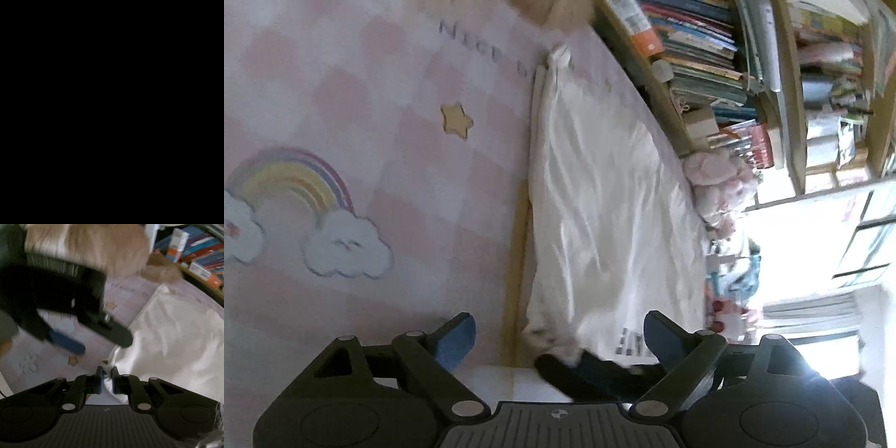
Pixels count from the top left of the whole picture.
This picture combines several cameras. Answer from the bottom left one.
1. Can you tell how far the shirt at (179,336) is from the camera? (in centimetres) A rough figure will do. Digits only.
22
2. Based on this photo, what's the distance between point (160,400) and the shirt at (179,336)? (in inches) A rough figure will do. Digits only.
7
